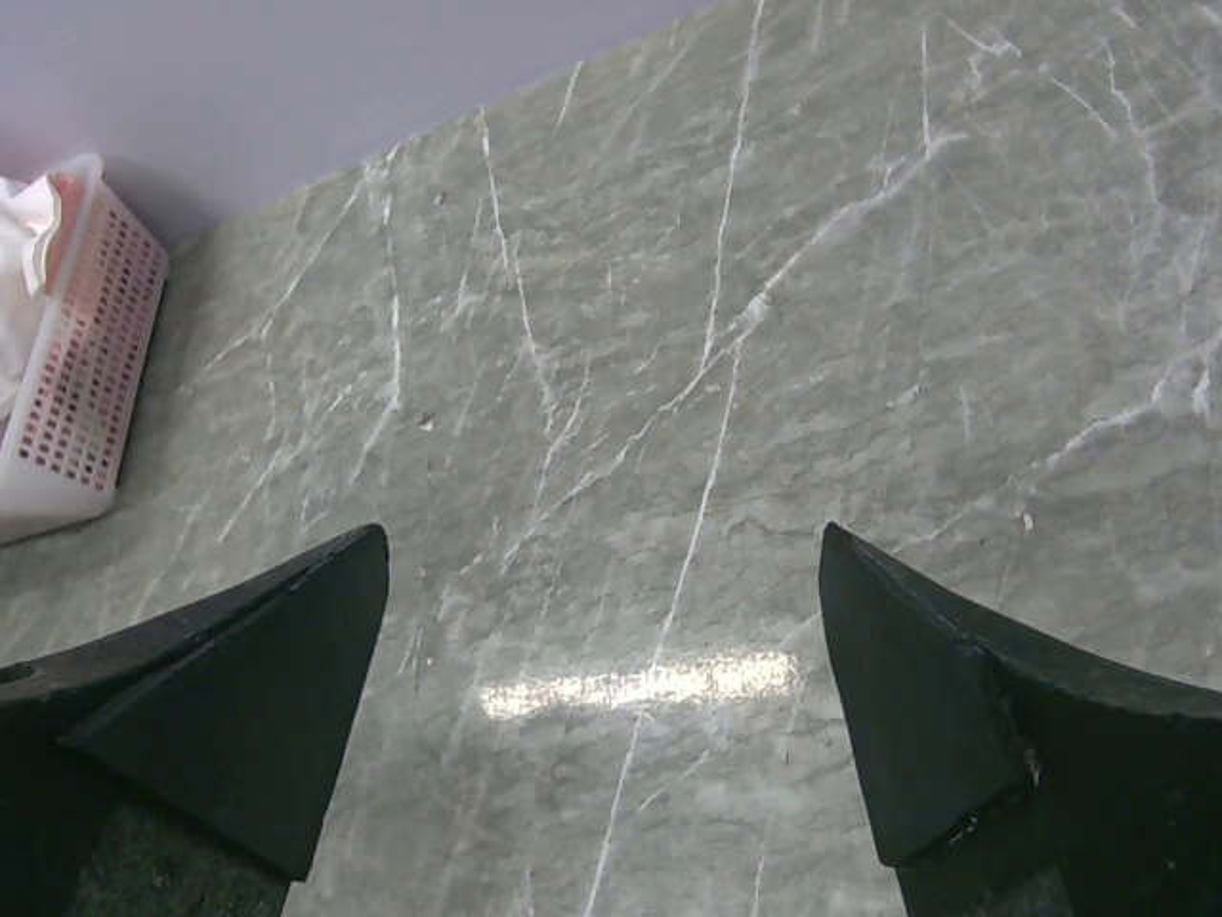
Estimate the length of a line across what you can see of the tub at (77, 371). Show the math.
Actual span ≈ 29.8 cm
Opposite edges: (52, 529), (113, 193)
Apparent span = √((113 - 52)² + (529 - 193)²) = 341 px
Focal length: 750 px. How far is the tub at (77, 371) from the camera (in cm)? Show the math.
Distance from the camera = focal length × actual span / apparent span = 750 × 29.8 / 341 = 65.5 cm
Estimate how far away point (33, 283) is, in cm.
58.3
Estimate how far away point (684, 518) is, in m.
0.408
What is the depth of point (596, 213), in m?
0.519
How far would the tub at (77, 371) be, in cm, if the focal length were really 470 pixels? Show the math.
Distance from the camera = focal length × actual span / apparent span = 470 × 29.8 / 341 = 41.1 cm
